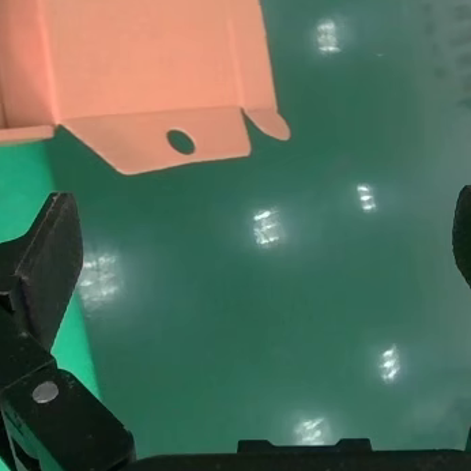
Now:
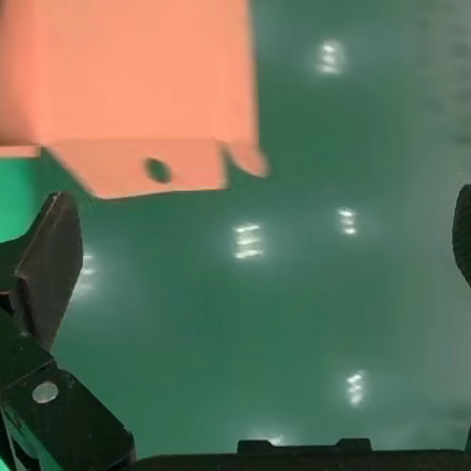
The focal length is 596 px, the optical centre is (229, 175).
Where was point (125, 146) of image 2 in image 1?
[144, 120]
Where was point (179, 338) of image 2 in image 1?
[216, 319]
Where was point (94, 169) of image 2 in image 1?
[113, 146]
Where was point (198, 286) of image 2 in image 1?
[229, 264]
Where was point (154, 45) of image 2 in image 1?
[160, 12]
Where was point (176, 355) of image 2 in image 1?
[215, 337]
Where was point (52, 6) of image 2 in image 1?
out of view
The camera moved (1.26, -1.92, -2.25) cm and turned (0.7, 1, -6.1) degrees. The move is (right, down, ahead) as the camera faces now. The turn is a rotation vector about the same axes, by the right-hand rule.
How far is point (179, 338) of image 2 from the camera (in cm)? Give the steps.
Same point in image 1: (216, 319)
Lens distortion: small
Corrected for the turn = (216, 319) rotated by (-0.7, -1, 6.1) degrees = (190, 324)
Shift in y = 324 - 338 = -14 px
Pixels from centre = 324 - 175 = 149 px
Depth = (focal length * move down - pixels from centre * move ahead) / shift = (596 * (-1.92) - 149 * (-2.25)) / (-14) = (-1144.32 - (-335.25)) / (-14) = -809.07 / (-14) = 57.8 cm
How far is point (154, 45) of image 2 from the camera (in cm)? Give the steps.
Same point in image 1: (160, 12)
Lens distortion: small
Corrected for the turn = (160, 12) rotated by (-0.7, -1, 6.1) degrees = (167, 13)
Shift in y = 13 - 45 = -32 px
Pixels from centre = 13 - 175 = -162 px
Depth = (focal length * move down - pixels from centre * move ahead) / shift = (596 * (-1.92) - (-162) * (-2.25)) / (-32) = (-1144.32 - 364.5) / (-32) = -1508.82 / (-32) = 47.2 cm
